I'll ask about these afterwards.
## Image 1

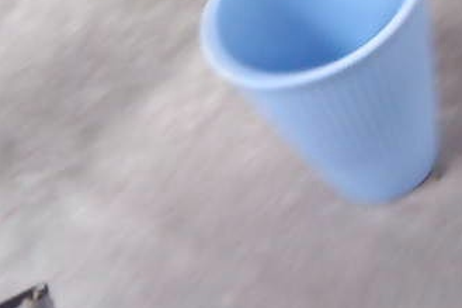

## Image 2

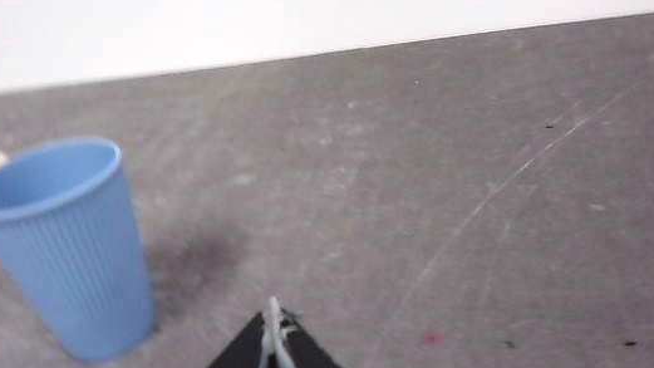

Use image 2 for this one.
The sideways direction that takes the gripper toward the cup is left.
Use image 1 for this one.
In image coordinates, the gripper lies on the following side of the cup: left.
